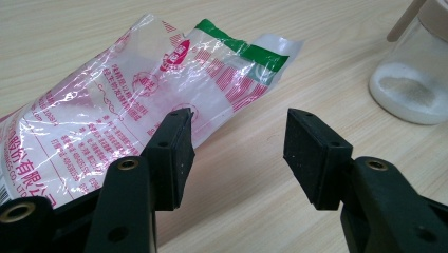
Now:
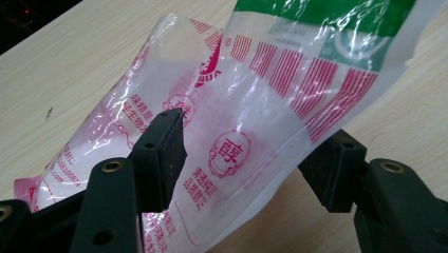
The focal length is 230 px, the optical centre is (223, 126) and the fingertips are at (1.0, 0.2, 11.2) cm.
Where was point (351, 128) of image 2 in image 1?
[258, 130]
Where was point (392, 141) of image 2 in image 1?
[279, 141]
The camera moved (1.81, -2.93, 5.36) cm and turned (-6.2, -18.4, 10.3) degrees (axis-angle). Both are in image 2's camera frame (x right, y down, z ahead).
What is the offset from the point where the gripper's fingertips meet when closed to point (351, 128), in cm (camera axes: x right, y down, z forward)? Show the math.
Match in image 1: (258, 130)
Lens distortion: small
Corrected for the turn = (258, 130) rotated by (6.2, 18.4, -10.3) degrees = (338, 90)
Parallax in y = 90 − 128 = -38 px
Pixels from centre = 90 − 126 = -36 px
Depth = (focal length × move down − pixels from centre × move ahead) ÷ parallax = (230 × (-2.93) − (-36) × 5.36) ÷ (-38) = (-673.9 − (-192.96)) ÷ (-38) = -480.94 ÷ (-38) = 12.7 cm
Right of the camera = (x − centre x) × depth ÷ focal length = (351 − 223) × 12.7 ÷ 230 = 7.1 cm
Down from the camera = (y − centre y) × depth ÷ focal length = (128 − 126) × 12.7 ÷ 230 = 0.1 cm
Offset = (right, down, depth) − fingertips = (7.1, 0.1, 12.7) − (1.0, 0.2, 11.2) = (6.1, -0.1, 1.5) cm
Would the fingertips close on that exact spot? no
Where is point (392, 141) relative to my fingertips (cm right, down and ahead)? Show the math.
Match in image 1: (279, 141)
Lens distortion: small
Corrected for the turn = (279, 141) rotated by (6.2, 18.4, -10.3) degrees = (367, 97)
Parallax in y = 97 − 141 = -44 px
Pixels from centre = 97 − 126 = -29 px
Depth = (focal length × move down − pixels from centre × move ahead) ÷ parallax = (230 × (-2.93) − (-29) × 5.36) ÷ (-44) = (-673.9 − (-155.44)) ÷ (-44) = -518.46 ÷ (-44) = 11.8 cm
Right of the camera = (x − centre x) × depth ÷ focal length = (392 − 223) × 11.8 ÷ 230 = 8.7 cm
Down from the camera = (y − centre y) × depth ÷ focal length = (141 − 126) × 11.8 ÷ 230 = 0.8 cm
Offset = (right, down, depth) − fingertips = (8.7, 0.8, 11.8) − (1.0, 0.2, 11.2) = (7.7, 0.6, 0.6) cm
Would the fingertips close on that exact spot? no
